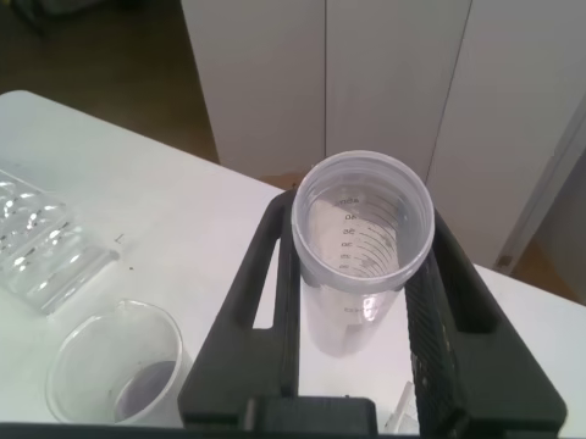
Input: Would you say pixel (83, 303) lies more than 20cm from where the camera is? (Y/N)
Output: Y
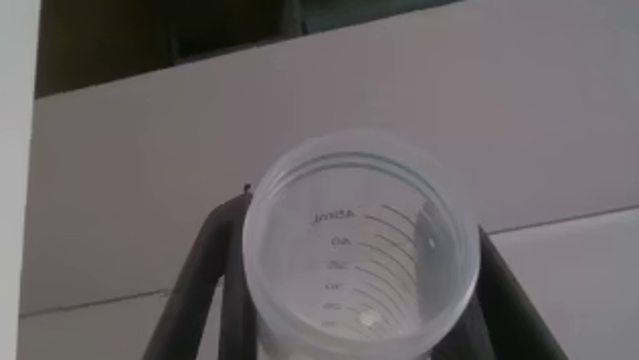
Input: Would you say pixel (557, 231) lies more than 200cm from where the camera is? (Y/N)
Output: N
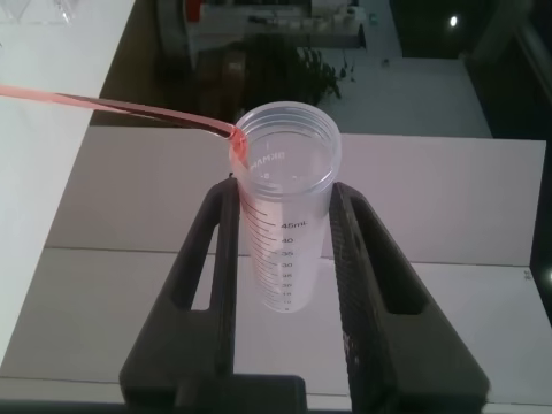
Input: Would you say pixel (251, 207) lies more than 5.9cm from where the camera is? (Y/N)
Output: Y
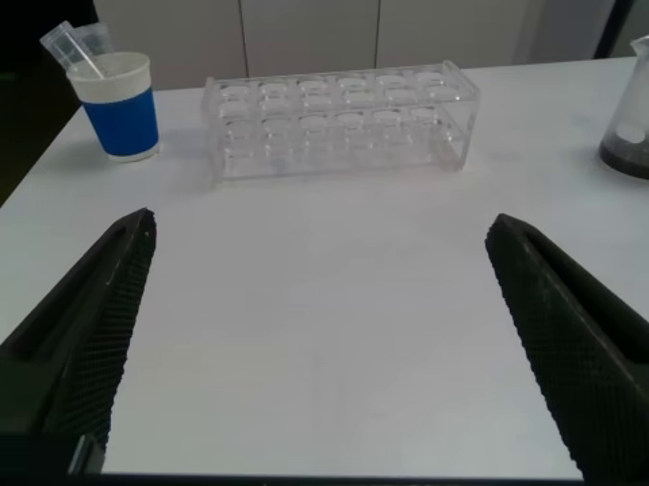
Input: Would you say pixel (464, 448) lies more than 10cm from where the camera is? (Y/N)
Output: Y
